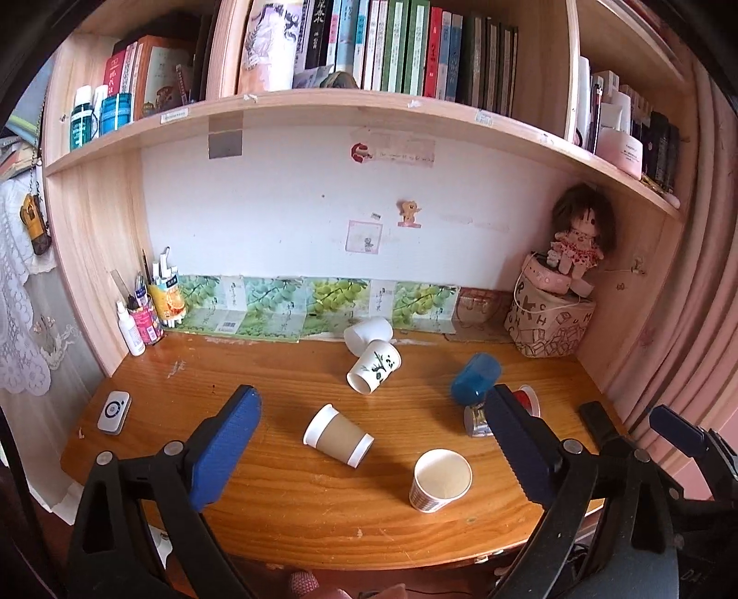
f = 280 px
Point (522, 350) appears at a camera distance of 24 inches.
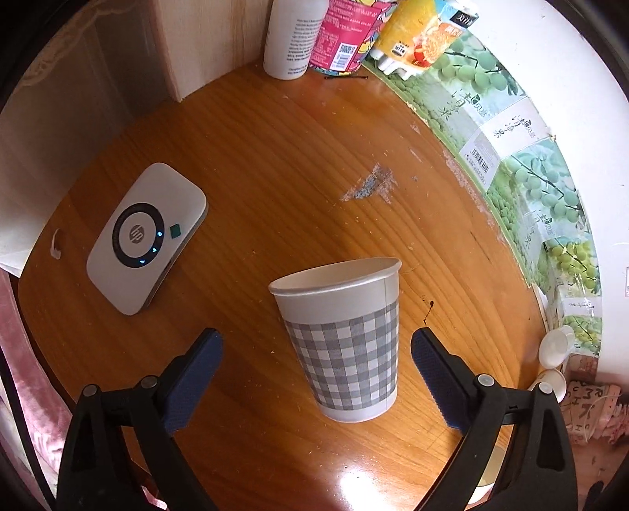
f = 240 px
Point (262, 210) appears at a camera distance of 6 inches.
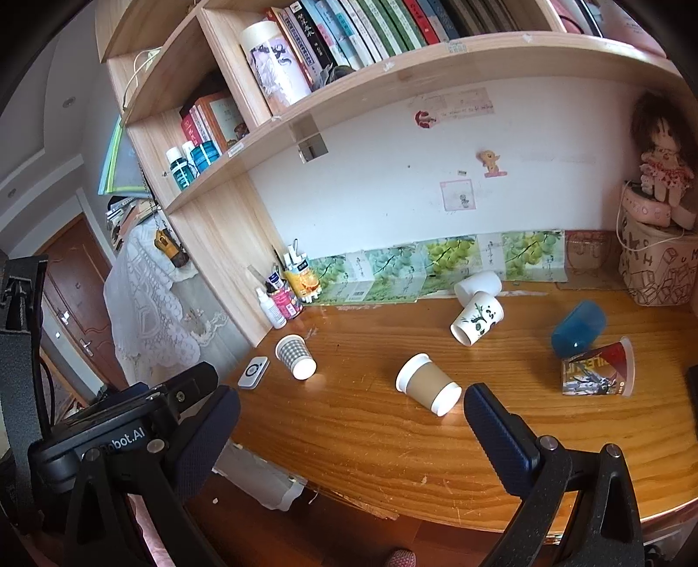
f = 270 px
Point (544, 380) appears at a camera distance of 13 inches.
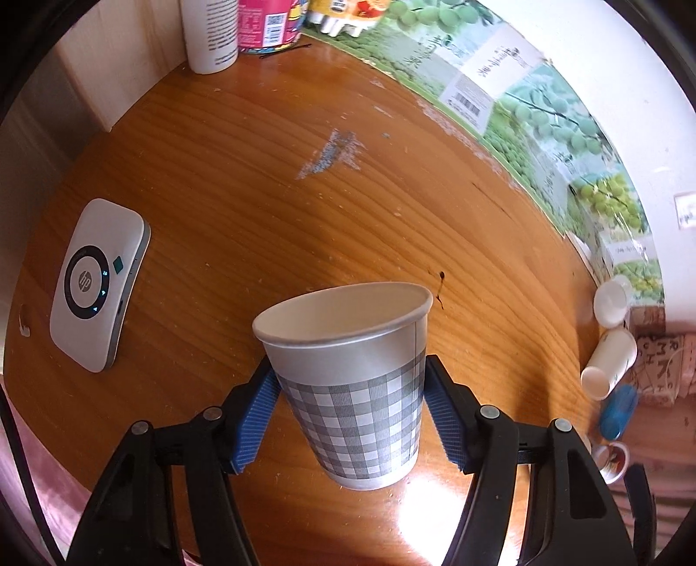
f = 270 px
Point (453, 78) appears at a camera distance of 8 inches.
